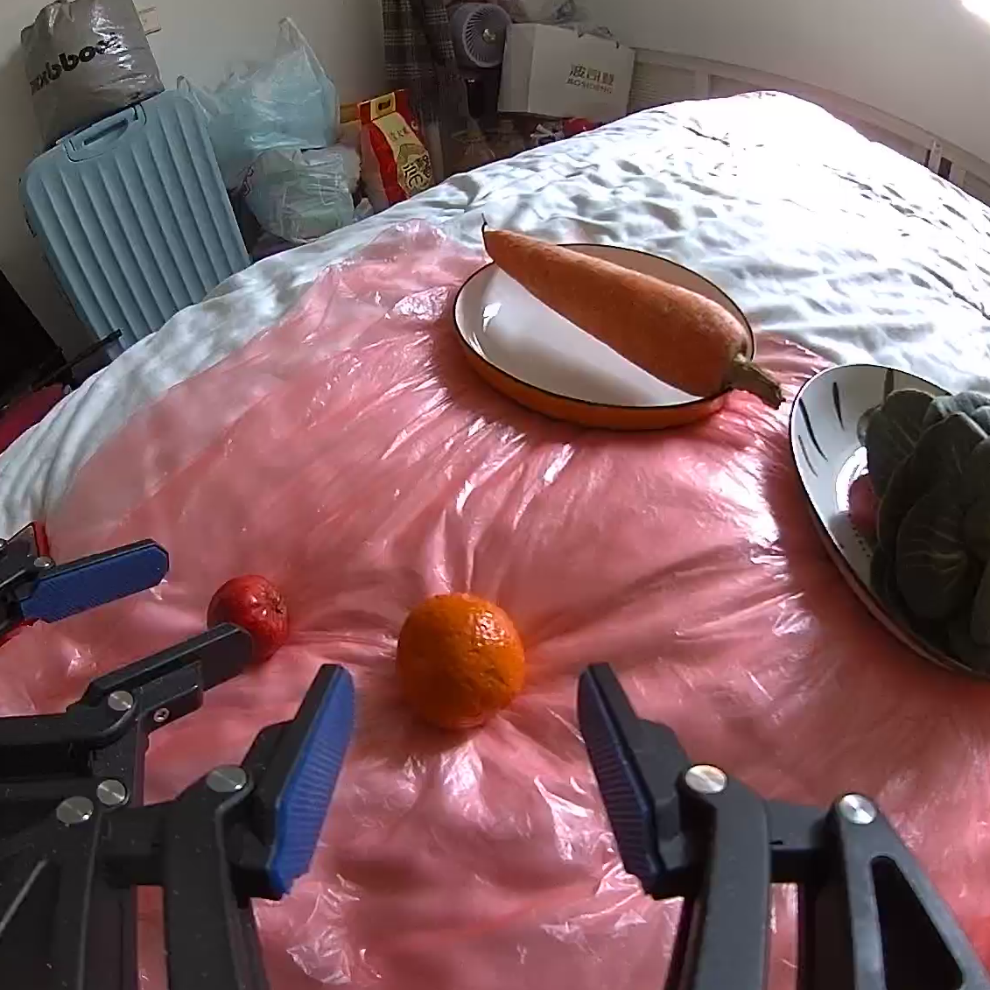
Question: Which direction, left or right as seen by the camera, moves the red fruit at pixel (x=251, y=606) horizontally farther from the orange at pixel (x=459, y=660)?
Answer: Left.

Question: If one arm comes in from the left edge of the photo and another from the right, which arm is nearer to the blue suitcase at pixel (x=130, y=210), right or left?
Answer: Left.

Question: Suppose the orange at pixel (x=459, y=660) and the red fruit at pixel (x=251, y=606) swapped positions. From the camera's view, which side of the orange at pixel (x=459, y=660) would the red fruit at pixel (x=251, y=606) sit on, left or right?
Answer: Right.

